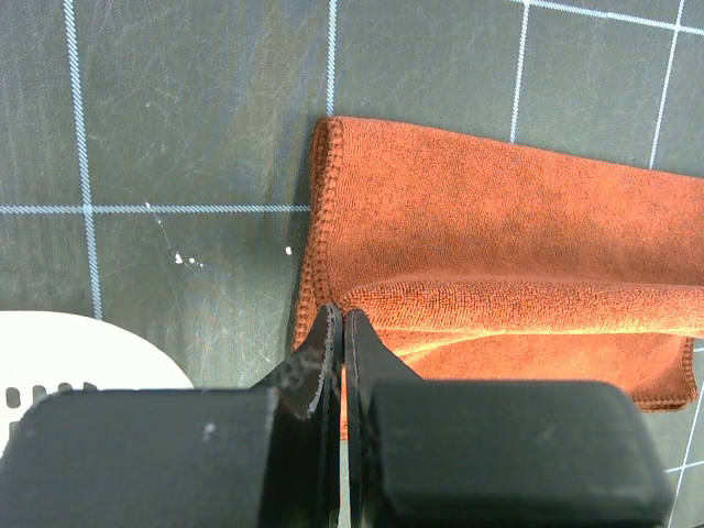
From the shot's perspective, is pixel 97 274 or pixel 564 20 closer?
pixel 97 274

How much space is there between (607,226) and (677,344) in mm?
122

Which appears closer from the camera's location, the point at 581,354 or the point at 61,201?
the point at 61,201

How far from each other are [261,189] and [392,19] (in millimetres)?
101

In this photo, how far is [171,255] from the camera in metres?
0.195

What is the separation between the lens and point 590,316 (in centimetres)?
21.1

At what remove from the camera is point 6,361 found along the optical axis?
178 millimetres

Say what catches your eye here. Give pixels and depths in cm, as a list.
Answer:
- towel (495, 231): 23.9 cm

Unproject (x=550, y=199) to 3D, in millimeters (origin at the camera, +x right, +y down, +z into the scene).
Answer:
(114, -39, 248)

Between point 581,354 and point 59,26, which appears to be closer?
point 59,26

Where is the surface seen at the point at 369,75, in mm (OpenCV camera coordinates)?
(8, -91, 205)

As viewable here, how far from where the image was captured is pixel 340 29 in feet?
0.643

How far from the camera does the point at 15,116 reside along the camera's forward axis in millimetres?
165

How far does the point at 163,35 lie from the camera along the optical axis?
17.5 centimetres

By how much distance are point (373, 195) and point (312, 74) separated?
6.2cm

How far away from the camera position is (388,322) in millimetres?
178

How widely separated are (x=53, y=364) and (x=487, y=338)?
221 millimetres

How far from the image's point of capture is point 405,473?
3.1cm
